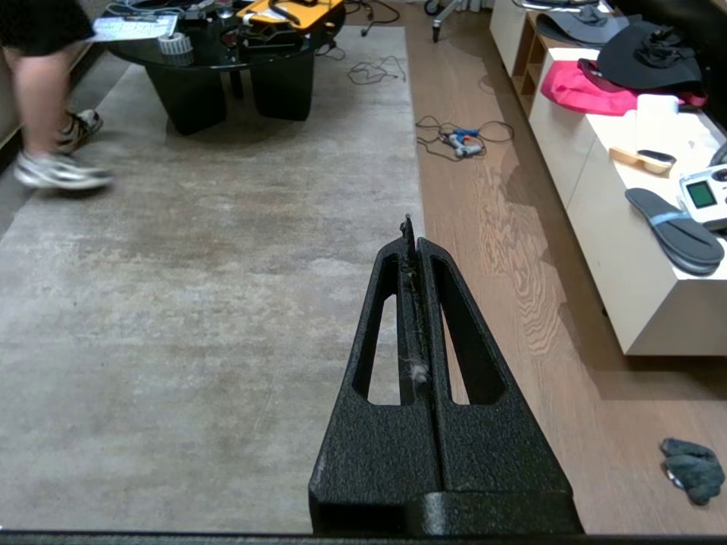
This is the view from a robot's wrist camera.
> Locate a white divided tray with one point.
The camera can't see the white divided tray from here.
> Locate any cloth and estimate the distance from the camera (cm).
x=694, y=469, 108 cm
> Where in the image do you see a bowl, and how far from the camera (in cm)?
I can't see the bowl here.
